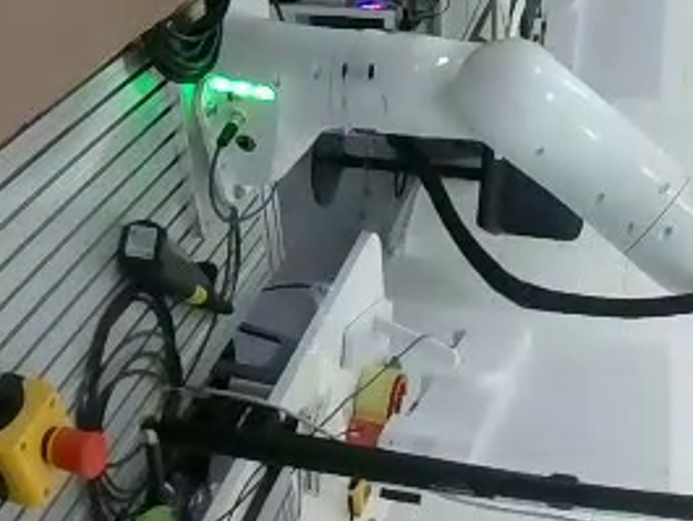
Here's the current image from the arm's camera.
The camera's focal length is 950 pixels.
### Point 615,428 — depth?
Looks like 131.1 cm.

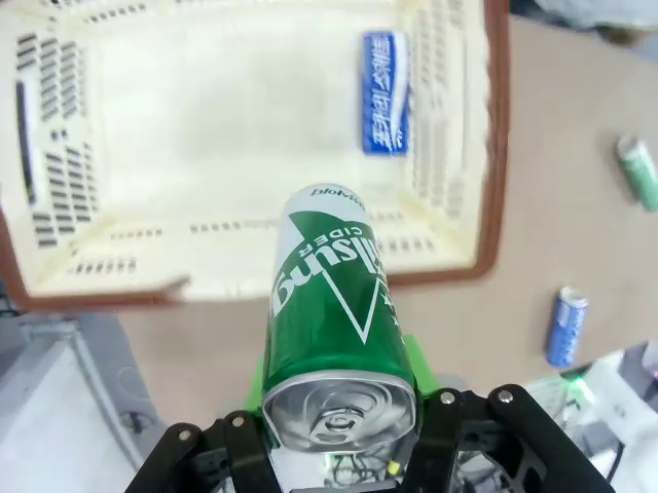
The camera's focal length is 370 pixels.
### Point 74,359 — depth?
Looks like 143.5 cm.

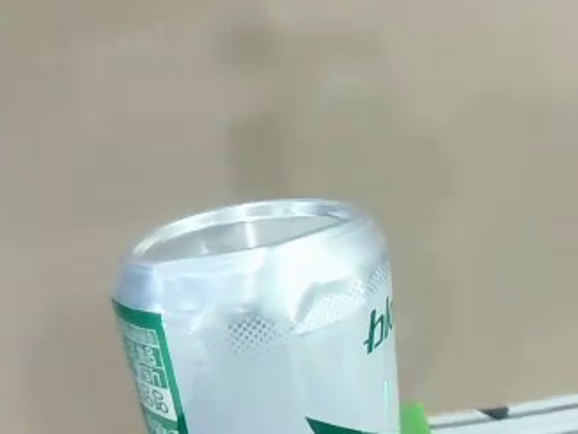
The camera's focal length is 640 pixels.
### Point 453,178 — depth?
Looks like 37.1 cm.

